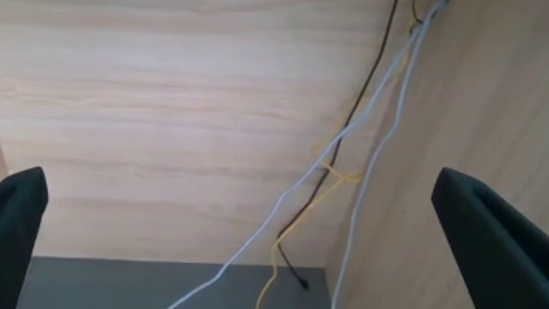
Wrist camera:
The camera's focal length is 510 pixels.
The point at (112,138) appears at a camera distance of 39.8 in.
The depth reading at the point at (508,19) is 27.7 in.
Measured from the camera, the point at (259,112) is 39.6 in away.
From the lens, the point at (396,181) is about 37.8 in away.
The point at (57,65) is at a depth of 35.5 in.
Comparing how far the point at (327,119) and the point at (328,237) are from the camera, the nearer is the point at (327,119).
